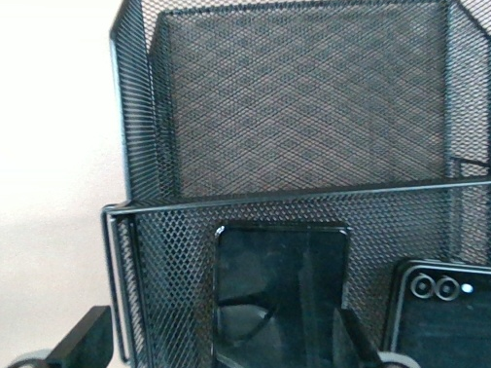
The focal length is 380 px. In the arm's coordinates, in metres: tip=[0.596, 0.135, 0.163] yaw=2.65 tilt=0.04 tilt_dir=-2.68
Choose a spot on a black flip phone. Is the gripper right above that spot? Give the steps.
Black flip phone: at (455, 314)
Spot straight below the gripper: (228, 287)
Offset right in the picture ≈ 0.123 m
Offset up in the picture ≈ -0.017 m
Picture right, in the arm's axes = (cos(yaw), sin(yaw)) = (cos(2.65), sin(2.65)) = (-0.882, 0.472)
Picture up, in the arm's axes = (-sin(yaw), cos(yaw)) = (-0.472, -0.882)
Move = offset right × picture right + offset up × picture up = 0.123 × (-0.882, 0.472) + (-0.017) × (-0.472, -0.882) = (-0.100, 0.073) m
New position = tip + move = (0.596, 0.135) + (-0.100, 0.073) = (0.496, 0.208) m
Length of the move = √((-0.100)² + 0.073²) = 0.124 m
Lined up (within 0.02 m)? 0.124 ≥ 0.02, so no
